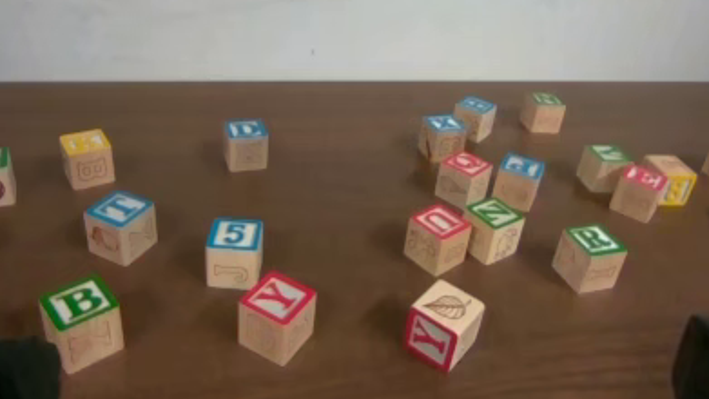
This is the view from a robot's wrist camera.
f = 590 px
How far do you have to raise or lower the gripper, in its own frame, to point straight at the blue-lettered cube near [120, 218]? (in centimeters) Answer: down 11.7
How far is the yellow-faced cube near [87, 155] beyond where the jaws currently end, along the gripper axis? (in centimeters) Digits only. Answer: 30.5
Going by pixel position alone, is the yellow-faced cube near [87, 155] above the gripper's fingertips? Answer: yes
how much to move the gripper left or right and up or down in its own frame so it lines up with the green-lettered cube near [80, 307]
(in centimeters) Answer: left 13.2; down 12.3
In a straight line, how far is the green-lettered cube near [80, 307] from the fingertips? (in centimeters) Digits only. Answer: 23.9
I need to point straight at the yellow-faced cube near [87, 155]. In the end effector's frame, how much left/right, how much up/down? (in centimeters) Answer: left 18.6; down 11.2
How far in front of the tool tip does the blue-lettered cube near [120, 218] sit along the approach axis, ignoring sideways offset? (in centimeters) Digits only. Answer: 22.9
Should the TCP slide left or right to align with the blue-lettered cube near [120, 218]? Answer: left
